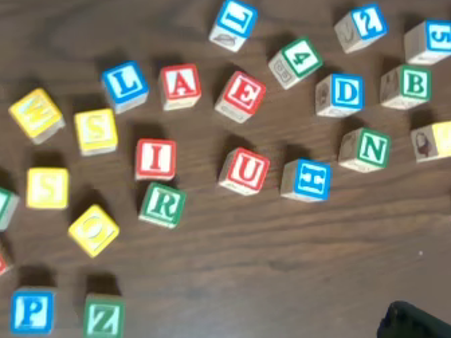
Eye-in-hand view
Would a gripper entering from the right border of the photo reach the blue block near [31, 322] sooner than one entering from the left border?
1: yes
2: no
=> 2
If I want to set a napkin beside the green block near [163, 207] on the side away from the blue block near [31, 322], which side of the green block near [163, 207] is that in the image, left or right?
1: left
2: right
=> 2
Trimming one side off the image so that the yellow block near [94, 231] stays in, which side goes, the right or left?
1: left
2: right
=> 2
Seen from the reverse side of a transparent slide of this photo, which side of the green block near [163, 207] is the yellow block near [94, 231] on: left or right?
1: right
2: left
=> 1
